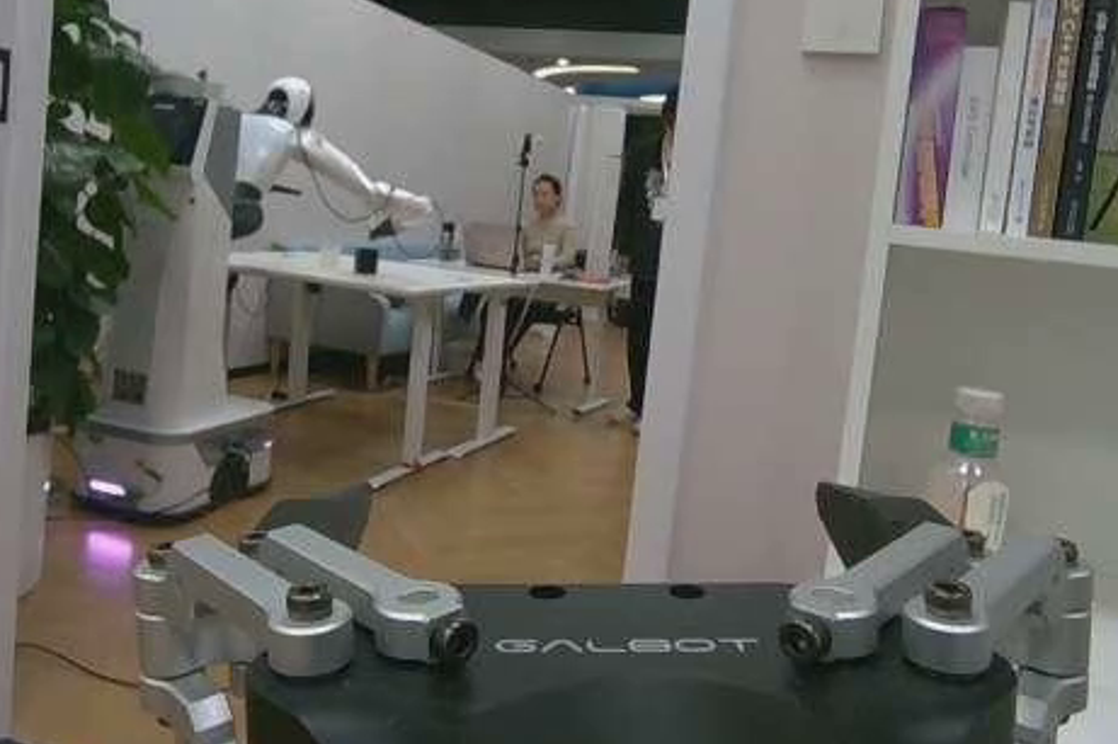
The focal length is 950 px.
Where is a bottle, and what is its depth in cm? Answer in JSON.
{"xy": [966, 488], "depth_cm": 84.6}
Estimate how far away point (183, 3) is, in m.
4.40
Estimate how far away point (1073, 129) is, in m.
0.84
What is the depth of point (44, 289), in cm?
215.6
